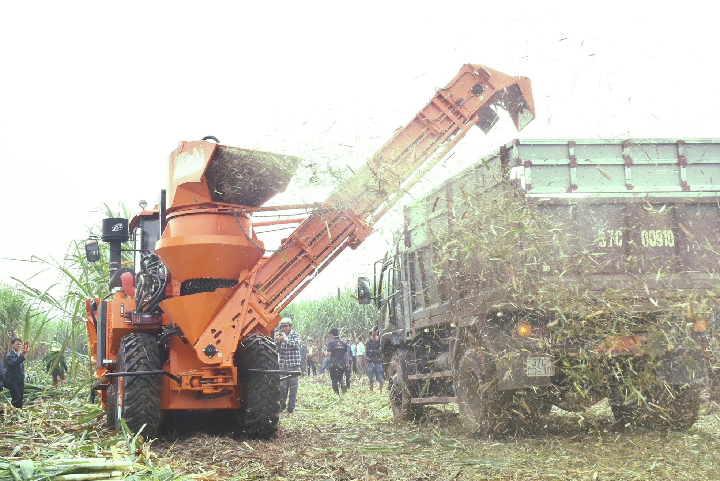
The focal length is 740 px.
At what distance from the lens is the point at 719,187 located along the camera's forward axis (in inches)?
282

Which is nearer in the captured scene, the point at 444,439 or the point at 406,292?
the point at 444,439

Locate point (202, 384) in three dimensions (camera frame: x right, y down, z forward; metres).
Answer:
(-1.57, 1.44, 7.30)

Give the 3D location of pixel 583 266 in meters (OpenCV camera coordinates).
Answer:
(2.00, 0.24, 6.72)

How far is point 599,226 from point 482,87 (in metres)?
2.01

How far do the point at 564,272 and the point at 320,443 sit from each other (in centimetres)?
302

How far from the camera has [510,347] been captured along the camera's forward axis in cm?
677

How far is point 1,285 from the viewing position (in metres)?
15.2

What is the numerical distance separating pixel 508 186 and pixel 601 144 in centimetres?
103

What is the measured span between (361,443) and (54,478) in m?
4.78

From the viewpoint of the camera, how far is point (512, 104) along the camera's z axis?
309 inches

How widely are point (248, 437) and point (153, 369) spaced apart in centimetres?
123

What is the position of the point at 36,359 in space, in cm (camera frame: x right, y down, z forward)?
(-922, 339, 2066)

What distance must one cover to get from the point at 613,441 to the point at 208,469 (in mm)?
3660

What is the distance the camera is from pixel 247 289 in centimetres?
750

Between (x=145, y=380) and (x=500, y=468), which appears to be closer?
(x=500, y=468)

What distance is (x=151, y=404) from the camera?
7.14 m

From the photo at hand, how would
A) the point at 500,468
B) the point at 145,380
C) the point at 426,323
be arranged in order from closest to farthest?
the point at 500,468
the point at 145,380
the point at 426,323

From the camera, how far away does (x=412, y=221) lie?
8.60 m

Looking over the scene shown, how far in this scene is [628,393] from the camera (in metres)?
6.58

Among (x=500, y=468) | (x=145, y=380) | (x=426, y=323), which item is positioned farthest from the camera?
(x=426, y=323)

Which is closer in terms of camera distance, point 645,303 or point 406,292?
point 645,303

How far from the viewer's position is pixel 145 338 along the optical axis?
744cm
